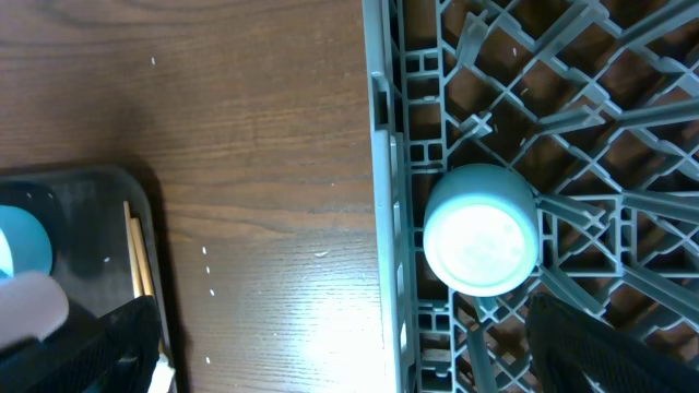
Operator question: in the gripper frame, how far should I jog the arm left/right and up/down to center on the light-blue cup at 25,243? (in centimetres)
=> Go 31.7 centimeters left and 11.6 centimeters down.
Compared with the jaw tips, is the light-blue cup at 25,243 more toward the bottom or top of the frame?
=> The light-blue cup at 25,243 is nearer the top of the frame than the jaw tips.
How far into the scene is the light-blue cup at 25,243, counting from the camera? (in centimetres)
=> Estimated at 34.5 centimeters.
